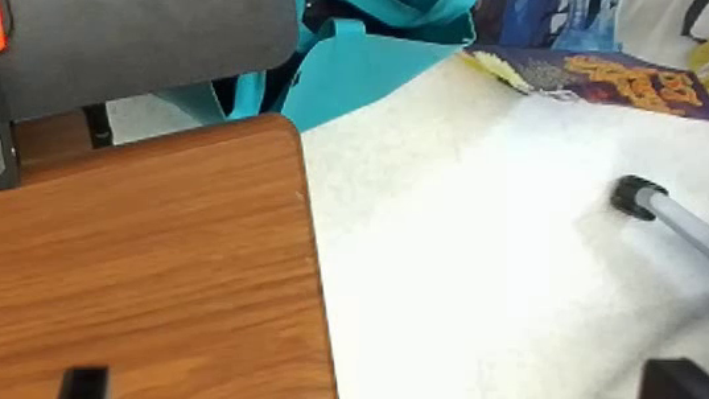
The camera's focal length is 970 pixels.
Which one is closer to the lens, point (588, 389) or point (97, 17), in this image? Answer in a sentence.

Point (97, 17) is nearer.

How distant is point (97, 17) from the wooden worktop at (185, 338)? Answer in a sentence.

My estimate is 19 centimetres.

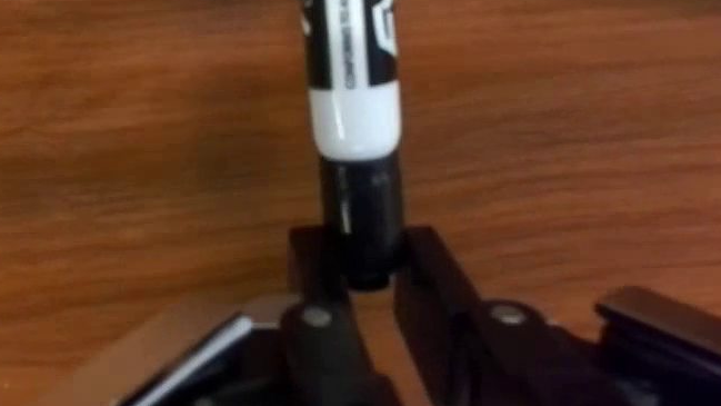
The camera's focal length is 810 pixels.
Which one is closer to the lens, point (486, 340) or point (548, 211), in this image? Answer in a sentence.

Point (486, 340) is nearer.

How distant is point (210, 43) from point (234, 334)? Answer in a sentence.

My estimate is 9 centimetres.

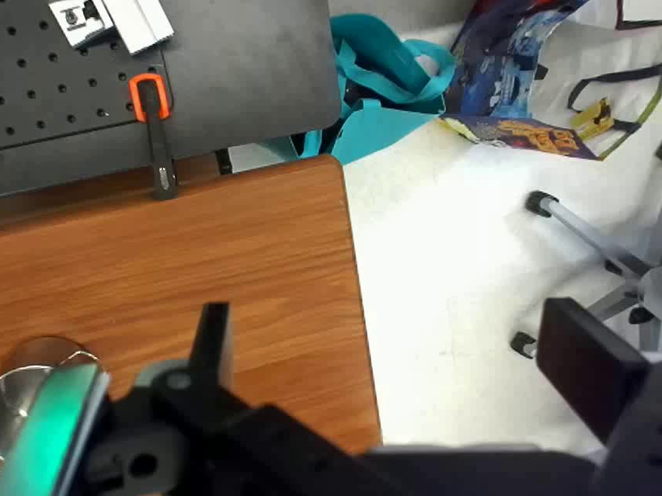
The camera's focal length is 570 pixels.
How distant is the wooden table at (64, 286) from point (186, 195)? Answer in a sentence.

My estimate is 14 centimetres.

